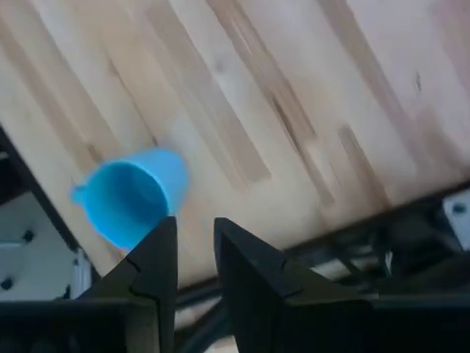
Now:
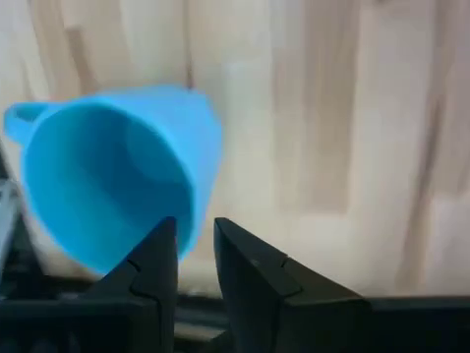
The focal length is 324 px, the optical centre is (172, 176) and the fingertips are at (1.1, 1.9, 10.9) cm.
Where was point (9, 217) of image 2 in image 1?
[87, 273]
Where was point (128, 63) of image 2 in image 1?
[120, 147]
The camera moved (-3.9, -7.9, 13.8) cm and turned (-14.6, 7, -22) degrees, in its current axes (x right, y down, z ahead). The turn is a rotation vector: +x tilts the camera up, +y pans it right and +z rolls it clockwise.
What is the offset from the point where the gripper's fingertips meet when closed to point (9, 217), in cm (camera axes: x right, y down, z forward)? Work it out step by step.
Match in image 1: (87, 273)
Lens distortion: small
With the camera's turn undone = (87, 273) rotated by (14.6, -7, 22) degrees = (32, 145)
Parallax in y = 145 - 217 = -72 px
Pixels from centre = 145 - 176 = -31 px
Depth = (focal length * move down - pixels from centre * move ahead) / parallax = (324 * (-7.9) - (-31) * 13.8) / (-72) = (-2559.6 - (-427.8)) / (-72) = -2131.8 / (-72) = 29.6 cm
Right of the camera = (x - centre x) * depth / focal length = (9 - 172) * 29.6 / 324 = -14.9 cm
Down from the camera = (y - centre y) * depth / focal length = (217 - 176) * 29.6 / 324 = 3.7 cm
From the fingertips = (right, down, depth) - fingertips = (-14.9, 3.7, 29.6) - (1.1, 1.9, 10.9) = (-16.0, 1.8, 18.7) cm
Is that point where the fingertips would close? no
